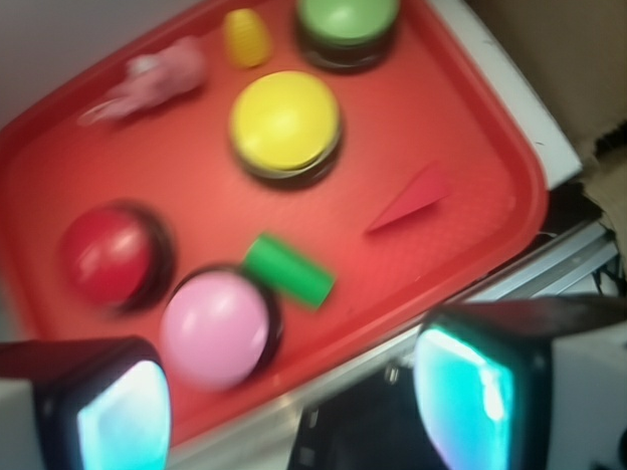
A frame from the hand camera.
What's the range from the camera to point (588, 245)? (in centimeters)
23.8
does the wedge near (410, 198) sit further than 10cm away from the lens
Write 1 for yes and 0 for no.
1
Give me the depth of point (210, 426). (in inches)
8.9
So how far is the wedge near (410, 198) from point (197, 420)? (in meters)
0.218
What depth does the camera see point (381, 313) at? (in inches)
9.3
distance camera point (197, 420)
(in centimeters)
22.8
